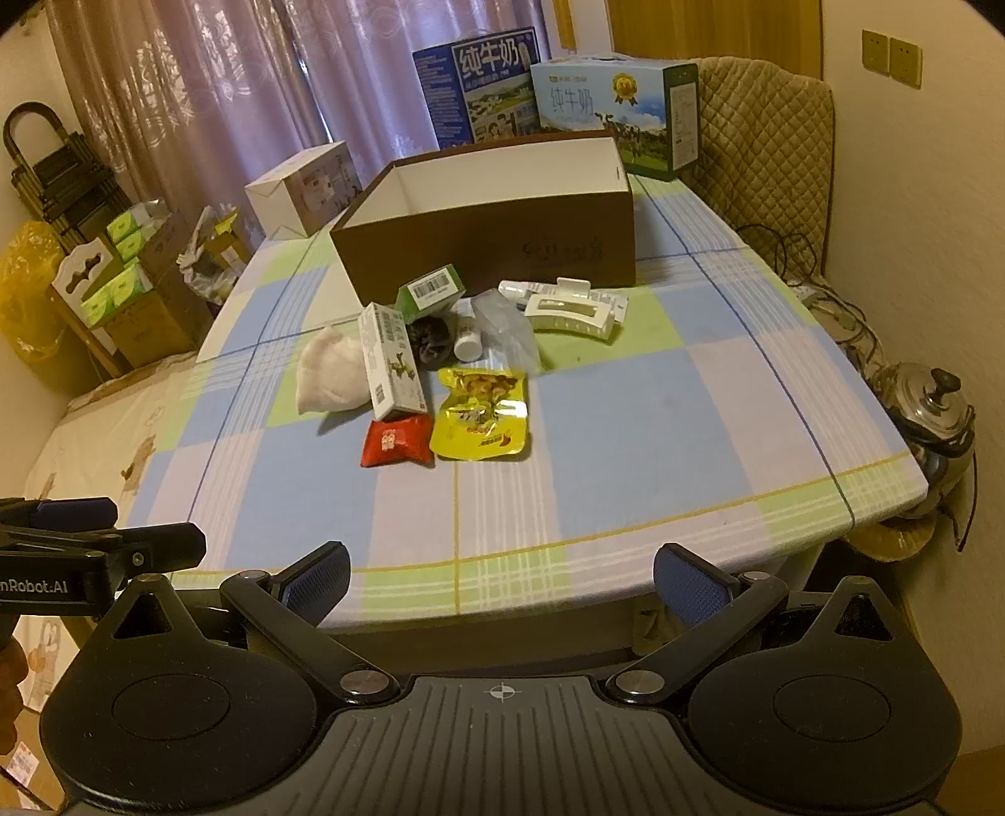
- depth of the open brown box at pixel 496,241: 47.8 centimeters.
- gripper opening for the red snack packet at pixel 397,440: 3.7 centimeters.
- depth to the long white carton at pixel 390,357: 41.4 centimeters.
- spatial distance the yellow snack pouch at pixel 482,413 to the open brown box at pixel 496,241: 20.8 centimeters.
- the white hair clip at pixel 570,311 / the green carton at pixel 433,290 distance: 14.2 centimeters.
